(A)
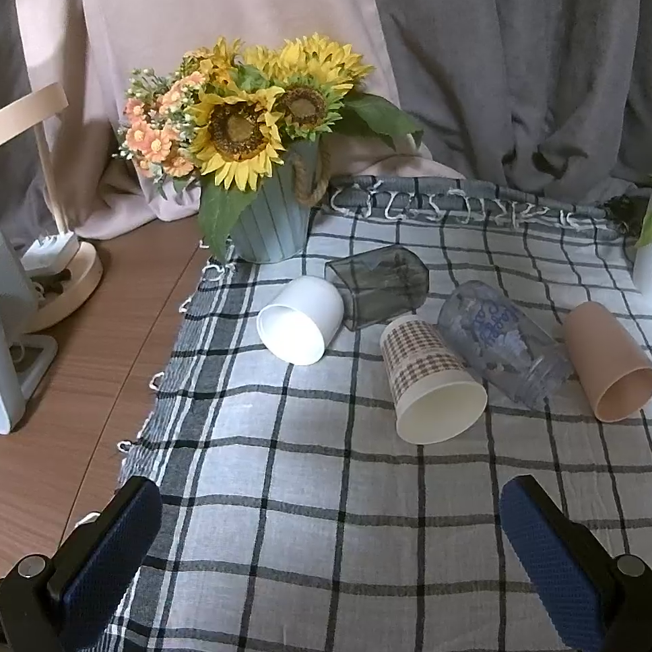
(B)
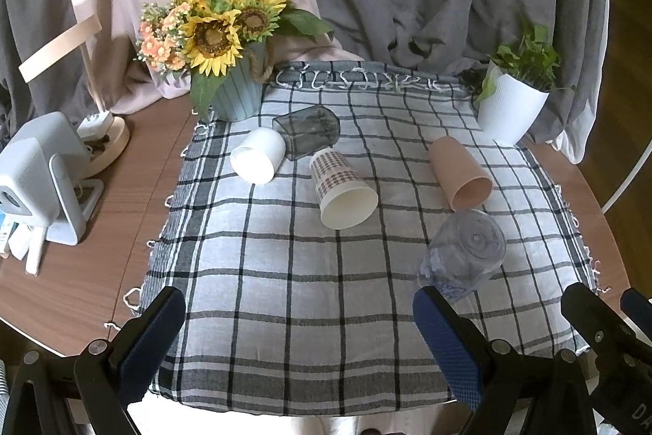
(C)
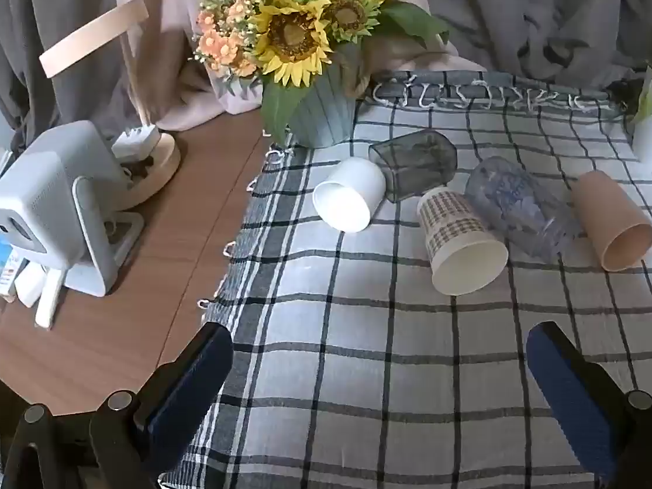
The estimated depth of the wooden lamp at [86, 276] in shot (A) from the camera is 0.48 metres.
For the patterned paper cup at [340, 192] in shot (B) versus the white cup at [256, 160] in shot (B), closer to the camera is the patterned paper cup.
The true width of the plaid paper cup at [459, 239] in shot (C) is 0.06 metres.
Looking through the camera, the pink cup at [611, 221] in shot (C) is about 0.32 metres away.
